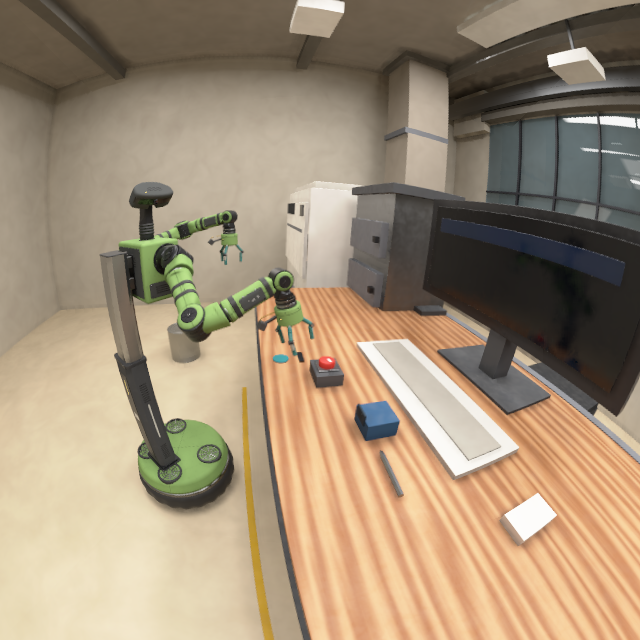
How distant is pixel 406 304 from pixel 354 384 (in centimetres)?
94.6

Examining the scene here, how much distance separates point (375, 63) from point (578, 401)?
4883mm

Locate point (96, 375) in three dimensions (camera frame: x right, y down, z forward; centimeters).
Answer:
(-219.4, 54.5, 216.4)

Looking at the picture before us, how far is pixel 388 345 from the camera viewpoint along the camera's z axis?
49.92 inches

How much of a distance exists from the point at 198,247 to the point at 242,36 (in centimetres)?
317.5

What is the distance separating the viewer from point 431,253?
4.679 feet

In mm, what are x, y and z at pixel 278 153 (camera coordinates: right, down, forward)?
(-603, -2420, 3634)

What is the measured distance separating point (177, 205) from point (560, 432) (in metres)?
4.602

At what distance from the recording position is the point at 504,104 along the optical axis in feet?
8.437

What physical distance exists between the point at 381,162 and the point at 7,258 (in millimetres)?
5817

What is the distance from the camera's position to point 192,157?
3.356m

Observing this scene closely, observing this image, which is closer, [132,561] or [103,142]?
[132,561]

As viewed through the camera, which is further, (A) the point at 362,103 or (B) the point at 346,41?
(A) the point at 362,103

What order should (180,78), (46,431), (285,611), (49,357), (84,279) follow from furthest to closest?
1. (84,279)
2. (180,78)
3. (49,357)
4. (46,431)
5. (285,611)

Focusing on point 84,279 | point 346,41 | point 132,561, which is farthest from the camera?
point 84,279

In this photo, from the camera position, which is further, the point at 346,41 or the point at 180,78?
the point at 180,78

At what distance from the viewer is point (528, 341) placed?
0.841 meters

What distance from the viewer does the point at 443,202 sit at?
4.176 ft

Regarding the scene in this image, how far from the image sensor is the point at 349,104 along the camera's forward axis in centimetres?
351.9

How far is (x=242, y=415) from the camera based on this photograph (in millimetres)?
1992

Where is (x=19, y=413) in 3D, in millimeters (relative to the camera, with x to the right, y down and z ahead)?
(-2655, 826, 1405)

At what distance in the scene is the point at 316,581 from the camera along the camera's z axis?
37.6cm

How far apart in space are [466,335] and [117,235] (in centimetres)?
462.5
